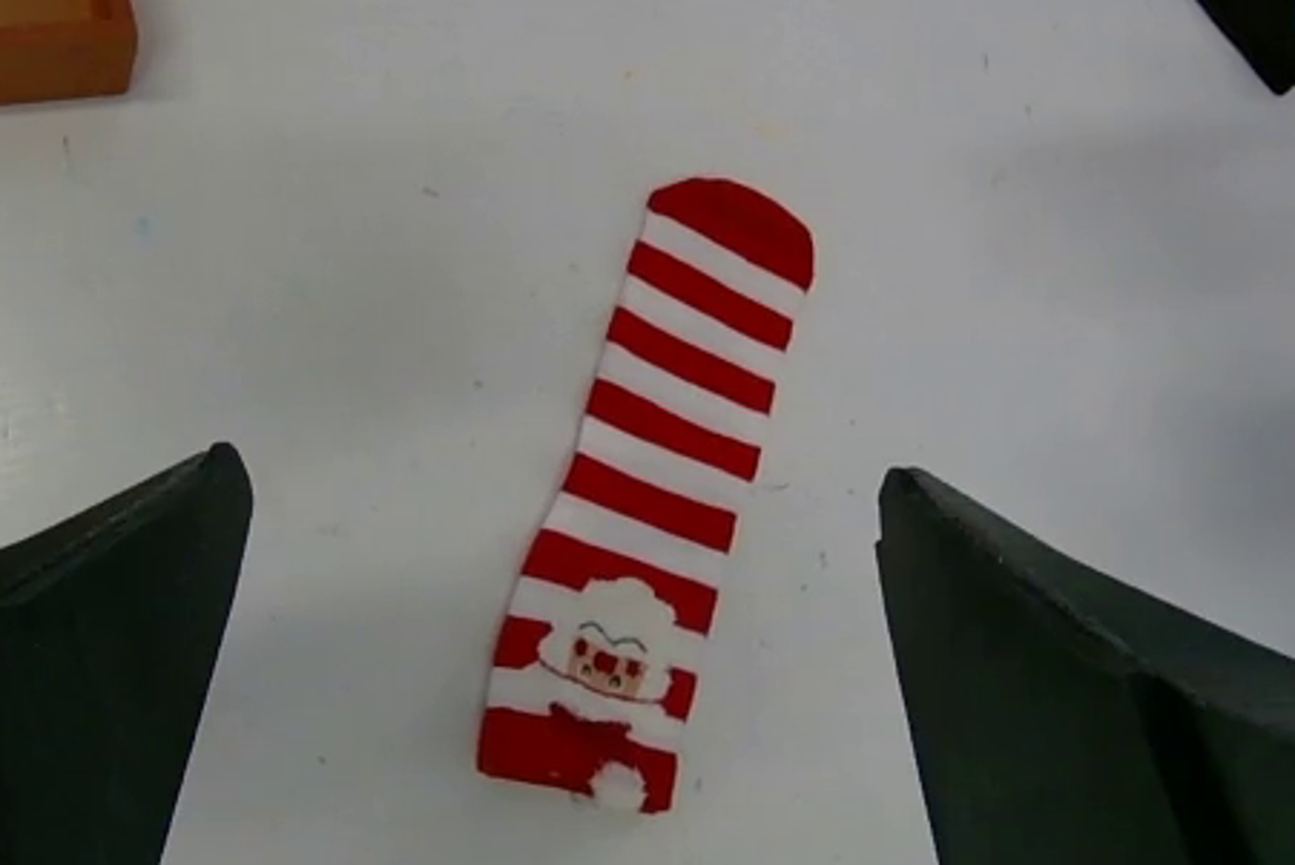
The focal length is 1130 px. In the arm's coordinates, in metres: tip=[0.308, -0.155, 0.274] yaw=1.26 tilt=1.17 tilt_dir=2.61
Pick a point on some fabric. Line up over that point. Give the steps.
Fabric: pixel (598, 653)
Where the gripper would land: (229, 564)
Error right in the picture ≈ 0.135 m
Error up in the picture ≈ -0.029 m
Picture right, in the arm's axes = (cos(yaw), sin(yaw)) = (cos(1.26), sin(1.26)) = (0.306, 0.952)
Picture up, in the arm's axes = (-sin(yaw), cos(yaw)) = (-0.952, 0.306)
Move = error right × picture right + error up × picture up = 0.135 × (0.306, 0.952) + (-0.029) × (-0.952, 0.306) = (0.069, 0.120) m
Goal = tip + move = (0.308, -0.155) + (0.069, 0.120) = (0.377, -0.035) m
Length of the move = √(0.069² + 0.120²) = 0.138 m
Lined up before the move (within 0.02 m)? 0.138 ≥ 0.02, so no
